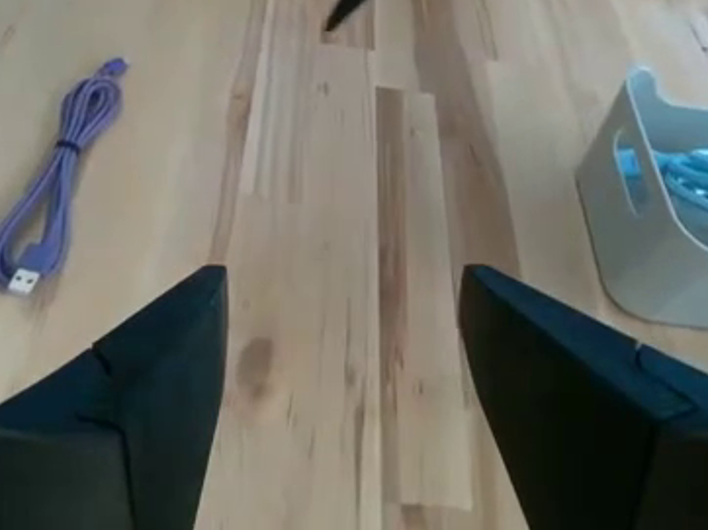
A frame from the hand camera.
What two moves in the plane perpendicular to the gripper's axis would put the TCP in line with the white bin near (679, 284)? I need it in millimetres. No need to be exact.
right 197 mm, then down 115 mm

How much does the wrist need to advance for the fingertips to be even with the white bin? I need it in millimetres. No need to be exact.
approximately 202 mm

